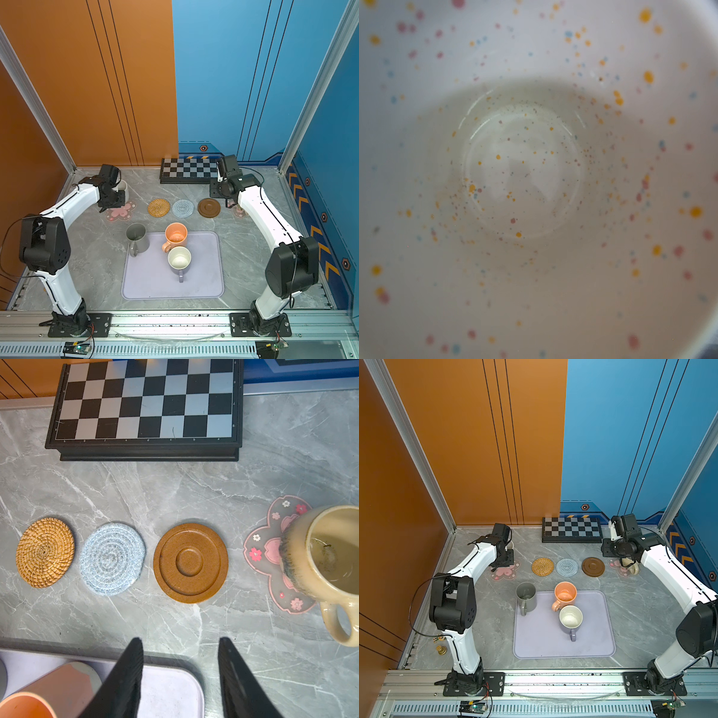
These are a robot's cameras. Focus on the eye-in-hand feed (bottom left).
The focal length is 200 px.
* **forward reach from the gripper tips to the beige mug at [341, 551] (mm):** 157
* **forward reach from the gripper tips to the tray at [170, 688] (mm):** 92
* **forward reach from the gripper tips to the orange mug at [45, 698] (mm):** 50
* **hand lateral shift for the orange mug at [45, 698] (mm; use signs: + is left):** 132
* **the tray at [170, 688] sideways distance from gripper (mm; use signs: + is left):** 11
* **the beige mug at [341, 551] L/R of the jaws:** right
